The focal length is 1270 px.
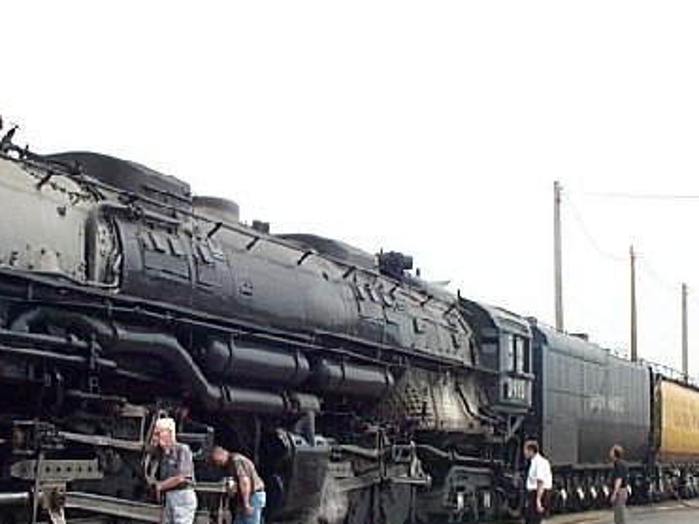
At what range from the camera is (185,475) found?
11.6 metres

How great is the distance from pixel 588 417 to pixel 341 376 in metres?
13.5

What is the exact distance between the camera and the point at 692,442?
133ft

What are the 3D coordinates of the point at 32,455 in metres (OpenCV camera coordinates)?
(-2.90, 1.77, 11.41)

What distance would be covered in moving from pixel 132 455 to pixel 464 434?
11.3m

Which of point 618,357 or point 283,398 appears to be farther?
point 618,357

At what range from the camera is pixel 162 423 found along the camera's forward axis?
11.9m

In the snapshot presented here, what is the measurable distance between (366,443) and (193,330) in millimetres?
5823

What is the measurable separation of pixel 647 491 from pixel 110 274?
26.4 metres

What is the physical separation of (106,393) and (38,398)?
1332 millimetres

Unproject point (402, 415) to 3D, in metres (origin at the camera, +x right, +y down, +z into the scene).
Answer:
(0.84, 2.46, 20.42)

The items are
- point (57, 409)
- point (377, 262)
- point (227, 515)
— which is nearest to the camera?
point (57, 409)

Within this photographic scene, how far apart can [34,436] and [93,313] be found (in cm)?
148

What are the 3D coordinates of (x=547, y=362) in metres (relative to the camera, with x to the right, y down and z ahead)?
(4.14, 2.14, 27.25)

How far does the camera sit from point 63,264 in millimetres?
12059

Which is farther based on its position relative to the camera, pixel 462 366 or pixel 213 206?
pixel 462 366

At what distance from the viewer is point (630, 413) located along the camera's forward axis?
3368 centimetres

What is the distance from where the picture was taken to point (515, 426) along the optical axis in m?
25.9

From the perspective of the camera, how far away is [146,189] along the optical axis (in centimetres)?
1441

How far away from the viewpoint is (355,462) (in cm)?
1875

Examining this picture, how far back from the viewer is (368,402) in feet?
63.8

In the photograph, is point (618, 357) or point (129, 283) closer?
point (129, 283)

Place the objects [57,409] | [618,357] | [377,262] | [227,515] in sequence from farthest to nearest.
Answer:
[618,357], [377,262], [227,515], [57,409]
